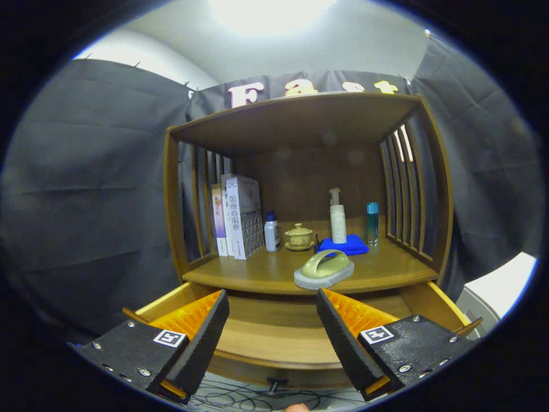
pixel of the blue cloth = 345,245
depth reading for the lidded cup (cm) = 51.9
